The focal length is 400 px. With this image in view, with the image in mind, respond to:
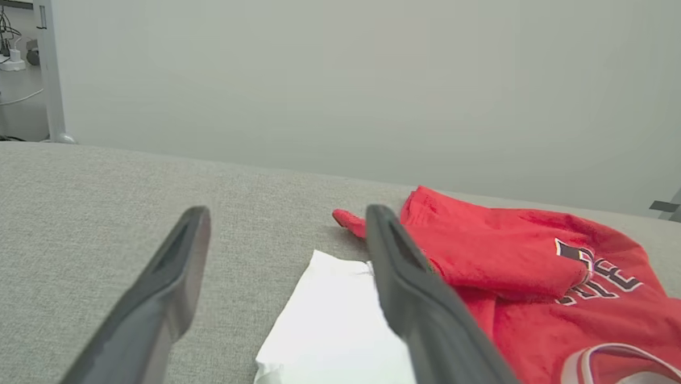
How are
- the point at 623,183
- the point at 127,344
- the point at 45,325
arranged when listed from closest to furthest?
the point at 127,344, the point at 45,325, the point at 623,183

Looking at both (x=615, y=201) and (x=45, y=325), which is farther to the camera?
(x=615, y=201)

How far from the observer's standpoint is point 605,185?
2.705ft

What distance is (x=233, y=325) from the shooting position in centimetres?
23.9

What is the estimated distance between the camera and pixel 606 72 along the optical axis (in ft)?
2.290

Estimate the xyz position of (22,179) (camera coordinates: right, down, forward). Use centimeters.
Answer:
(-29.0, -1.2, 31.3)

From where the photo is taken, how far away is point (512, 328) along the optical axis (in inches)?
11.44

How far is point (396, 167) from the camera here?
2.418 ft

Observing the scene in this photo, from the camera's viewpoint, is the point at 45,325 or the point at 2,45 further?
the point at 2,45

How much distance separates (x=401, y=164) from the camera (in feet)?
2.411

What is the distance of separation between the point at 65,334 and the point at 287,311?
0.134 meters

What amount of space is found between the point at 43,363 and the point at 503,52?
0.692m

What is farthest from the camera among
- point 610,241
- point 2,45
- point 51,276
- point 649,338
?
point 2,45

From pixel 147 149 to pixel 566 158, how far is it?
75.3cm

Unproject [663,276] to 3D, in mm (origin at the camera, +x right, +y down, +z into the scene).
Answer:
(318, 84, 438)

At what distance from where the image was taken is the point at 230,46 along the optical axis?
1.914 ft

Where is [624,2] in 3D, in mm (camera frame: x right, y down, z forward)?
(415, -279, 640)

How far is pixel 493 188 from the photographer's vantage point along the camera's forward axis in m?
0.791

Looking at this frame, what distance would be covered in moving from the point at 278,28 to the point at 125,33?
0.768ft

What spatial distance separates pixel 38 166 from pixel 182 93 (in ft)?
1.007

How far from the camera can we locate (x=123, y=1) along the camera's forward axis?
20.70 inches

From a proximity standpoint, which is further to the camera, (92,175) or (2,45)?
(2,45)

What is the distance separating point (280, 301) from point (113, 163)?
0.795 ft
